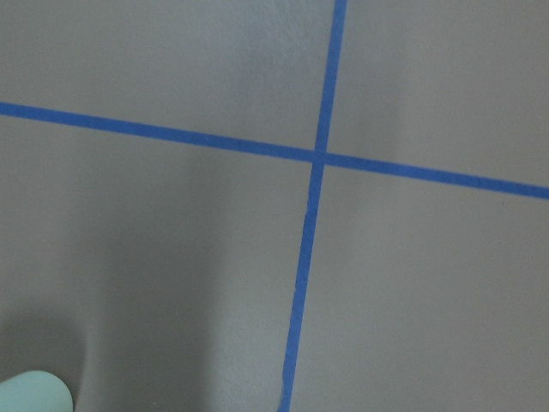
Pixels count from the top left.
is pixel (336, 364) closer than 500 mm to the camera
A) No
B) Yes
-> B
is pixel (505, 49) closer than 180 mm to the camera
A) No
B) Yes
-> A
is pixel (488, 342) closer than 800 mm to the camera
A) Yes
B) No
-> A
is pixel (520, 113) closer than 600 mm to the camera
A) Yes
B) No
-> A
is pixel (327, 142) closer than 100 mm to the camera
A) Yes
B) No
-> B
